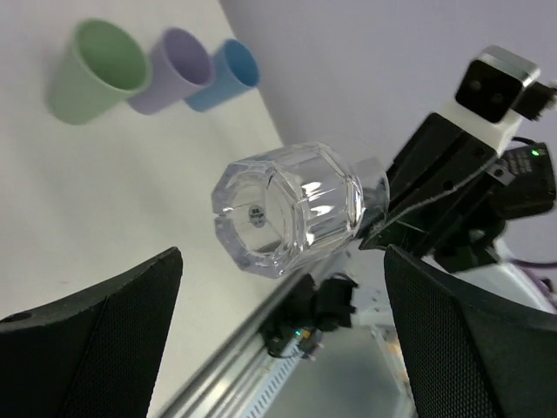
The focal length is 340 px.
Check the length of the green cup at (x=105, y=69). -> 13.1 cm
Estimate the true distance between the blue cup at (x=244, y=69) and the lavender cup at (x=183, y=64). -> 12.6 cm
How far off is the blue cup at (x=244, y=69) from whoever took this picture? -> 60.5 cm
